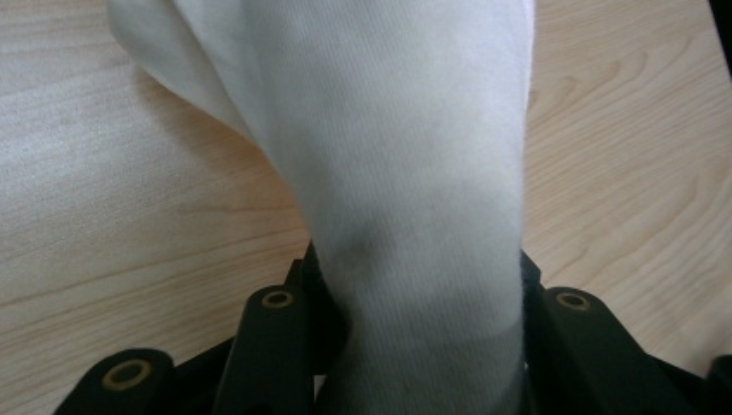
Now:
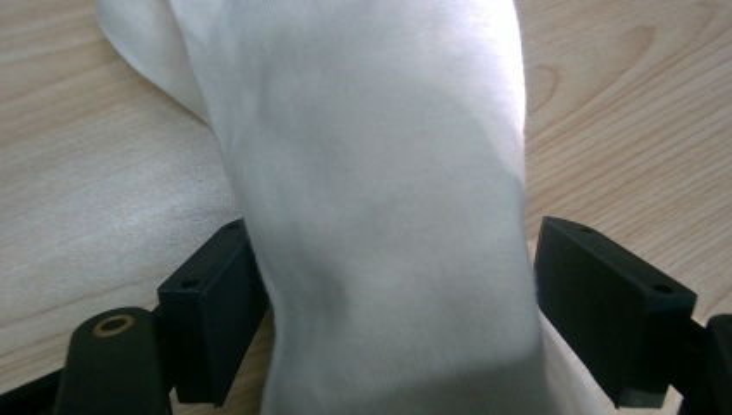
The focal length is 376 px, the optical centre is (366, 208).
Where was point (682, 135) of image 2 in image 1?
[543, 173]
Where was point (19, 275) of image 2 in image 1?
[45, 254]
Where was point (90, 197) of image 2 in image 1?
[107, 189]
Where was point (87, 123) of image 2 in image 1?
[100, 120]
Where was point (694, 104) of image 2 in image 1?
[553, 151]
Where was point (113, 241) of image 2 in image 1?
[130, 228]
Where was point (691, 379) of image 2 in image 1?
on the gripper
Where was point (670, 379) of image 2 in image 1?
on the gripper
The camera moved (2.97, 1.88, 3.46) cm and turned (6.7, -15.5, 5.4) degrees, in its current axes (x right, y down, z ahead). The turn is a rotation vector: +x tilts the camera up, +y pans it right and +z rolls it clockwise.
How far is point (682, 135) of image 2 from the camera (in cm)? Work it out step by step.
Match in image 1: (543, 173)
Lens distortion: small
With the camera's turn undone = (543, 173) rotated by (-6.7, 15.5, -5.4) degrees = (684, 190)
Disparity in y = 190 - 135 = 55 px
Pixels from centre = 190 - 208 = -18 px
Depth = (focal length * move down - pixels from centre * move ahead) / disparity = (376 * 1.88 - (-18) * 3.46) / 55 = (706.88 - (-62.28)) / 55 = 769.16 / 55 = 14.0 cm
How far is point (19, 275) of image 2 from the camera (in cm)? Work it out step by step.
Match in image 1: (45, 254)
Lens distortion: small
With the camera's turn undone = (45, 254) rotated by (-6.7, 15.5, -5.4) degrees = (192, 310)
Disparity in x = 192 - 19 = 173 px
Pixels from centre = 192 - 366 = -174 px
Depth = (focal length * move right - pixels from centre * move ahead) / disparity = (376 * 2.97 - (-174) * 3.46) / 173 = (1116.72 - (-602.04)) / 173 = 1718.76 / 173 = 9.9 cm
